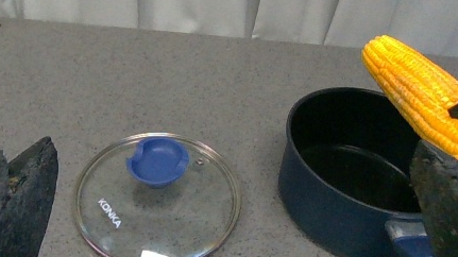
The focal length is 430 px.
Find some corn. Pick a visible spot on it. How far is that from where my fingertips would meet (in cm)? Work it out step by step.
Where the fingertips would meet: at (229, 164), depth: about 10.2 cm
Corn: at (420, 87), depth: about 29.6 cm
Forward = object depth - fingertip depth = 29.6 - 10.2 = 19.4 cm
Right of the fingertips: about 15.1 cm
Down from the fingertips: about -1.3 cm
Total distance = sqrt(forward^2 + right^2 + down^2) = sqrt(19.4^2 + 15.1^2 + (-1.3)^2) = 24.6 cm
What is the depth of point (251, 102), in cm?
58.6
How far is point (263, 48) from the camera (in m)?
0.71
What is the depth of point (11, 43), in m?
0.68
